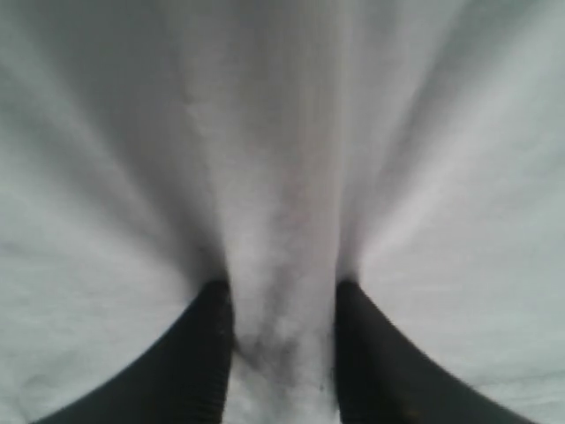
the spot at pixel (493, 140) depth estimate = 10.0 cm.
Euclidean the spot at pixel (112, 253)–the spot at pixel (214, 43) = 6.0 cm.
the spot at pixel (26, 80)–the spot at pixel (206, 258) distance = 5.6 cm.
shallower of the spot at pixel (96, 311) and the spot at pixel (214, 43) = The spot at pixel (214, 43).
farther from camera (the spot at pixel (26, 80) vs the spot at pixel (53, 308)) = The spot at pixel (53, 308).
the spot at pixel (112, 253) depth value = 11.1 cm.
range to the spot at pixel (206, 258) = 10.9 cm.
